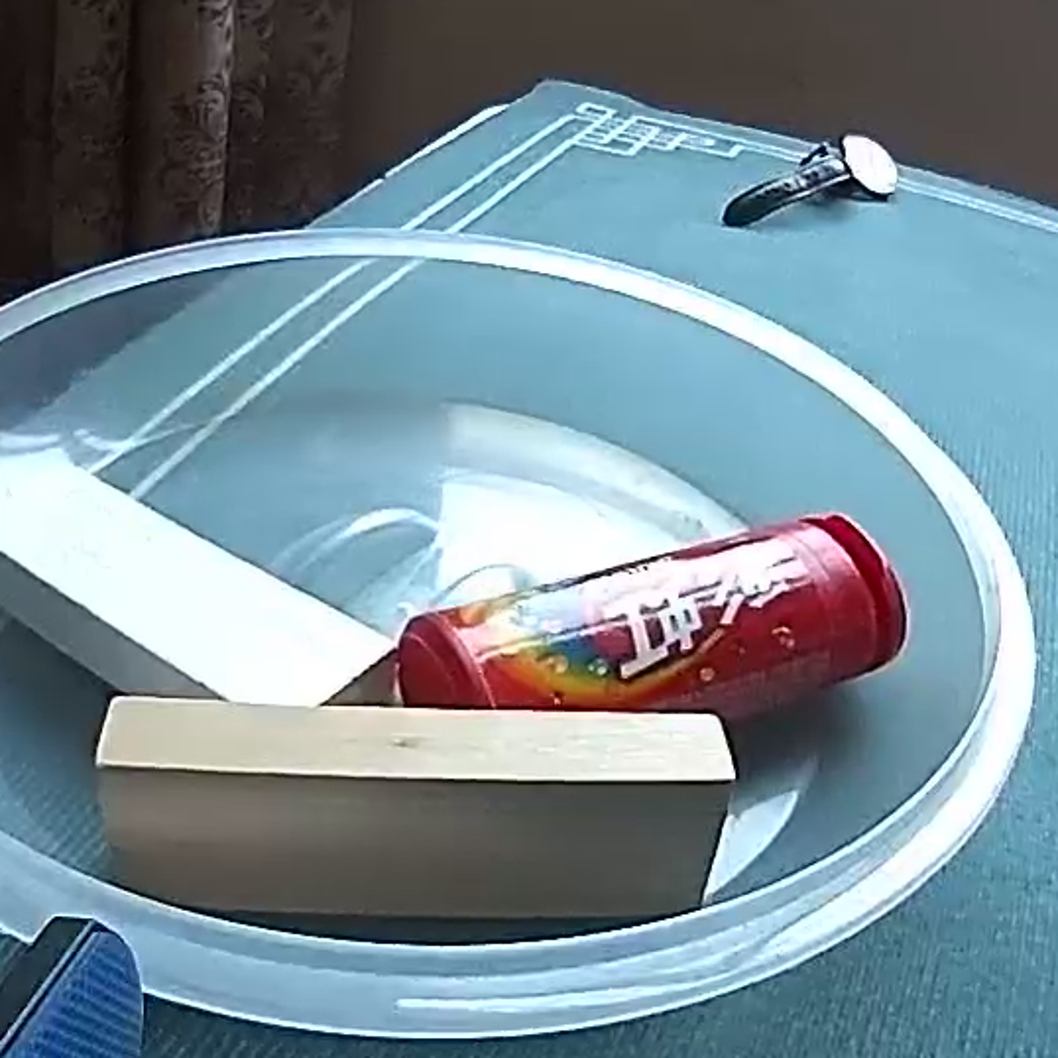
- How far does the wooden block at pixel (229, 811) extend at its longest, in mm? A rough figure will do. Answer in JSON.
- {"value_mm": 87}
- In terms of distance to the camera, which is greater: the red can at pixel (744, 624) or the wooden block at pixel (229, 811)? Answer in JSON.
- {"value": "red can"}
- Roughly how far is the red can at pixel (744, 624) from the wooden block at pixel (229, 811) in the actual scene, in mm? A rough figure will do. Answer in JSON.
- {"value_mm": 90}
